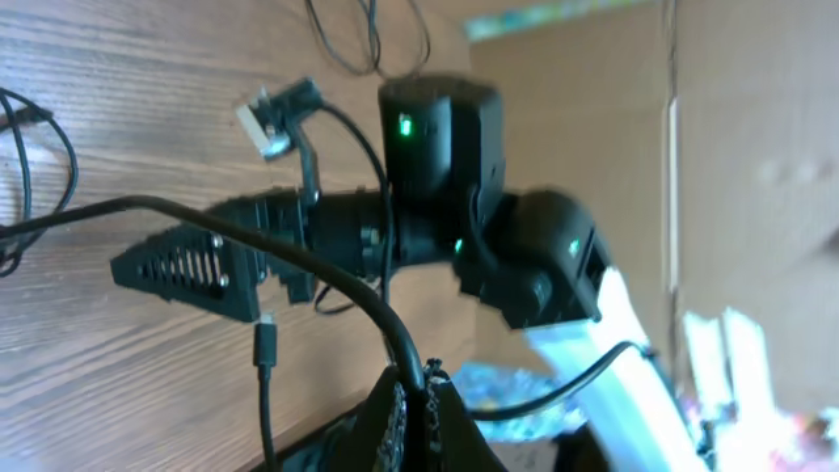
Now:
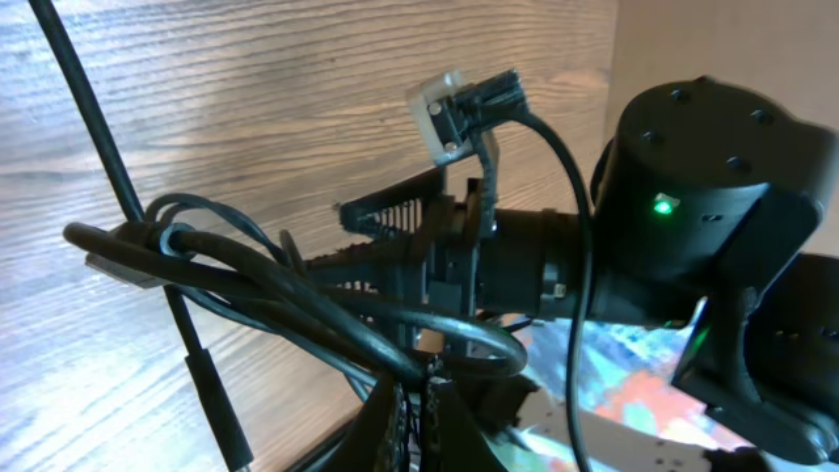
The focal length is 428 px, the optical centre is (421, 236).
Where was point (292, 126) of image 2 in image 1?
[190, 166]
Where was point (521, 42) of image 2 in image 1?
hidden
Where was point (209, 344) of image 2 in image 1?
[69, 354]
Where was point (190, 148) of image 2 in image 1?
[93, 161]
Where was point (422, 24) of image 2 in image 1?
hidden
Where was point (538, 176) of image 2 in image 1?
hidden
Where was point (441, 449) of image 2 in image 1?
on the gripper
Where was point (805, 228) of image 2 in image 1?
moved
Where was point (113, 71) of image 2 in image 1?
[37, 85]
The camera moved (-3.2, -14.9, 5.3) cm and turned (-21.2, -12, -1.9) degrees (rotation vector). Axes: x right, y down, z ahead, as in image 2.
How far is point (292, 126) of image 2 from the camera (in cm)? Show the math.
In image 1: (190, 166)
Lens distortion: small
With the camera's turn undone = (190, 166) rotated by (21.2, 12, 1.9) degrees = (278, -8)
Shift in y = -8 − 126 = -134 px
Pixels from centre = -8 − 236 = -244 px
Depth = (focal length × move down − pixels from centre × move ahead) ÷ shift = (428 × (-14.9) − (-244) × 5.3) ÷ (-134) = (-6377.2 − (-1293.2)) ÷ (-134) = -5084 ÷ (-134) = 37.9 cm
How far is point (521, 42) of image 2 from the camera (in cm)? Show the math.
In image 1: hidden, so can't triangulate
Depth ≈ 60.1 cm
